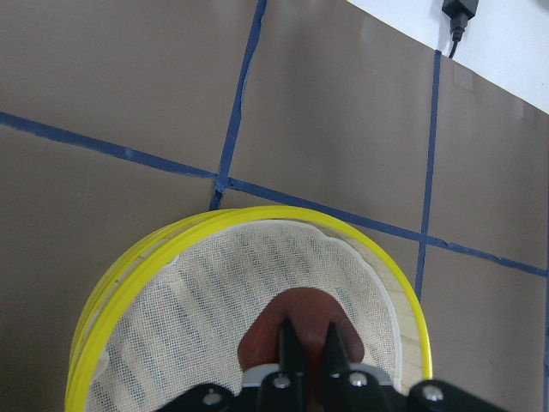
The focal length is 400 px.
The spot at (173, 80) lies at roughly 340mm from the camera.
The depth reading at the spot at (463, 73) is 510mm.
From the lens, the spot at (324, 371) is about 127mm away.
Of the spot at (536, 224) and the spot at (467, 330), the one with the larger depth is the spot at (536, 224).
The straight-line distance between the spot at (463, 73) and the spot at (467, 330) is 318mm.
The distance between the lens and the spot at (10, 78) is 287mm.
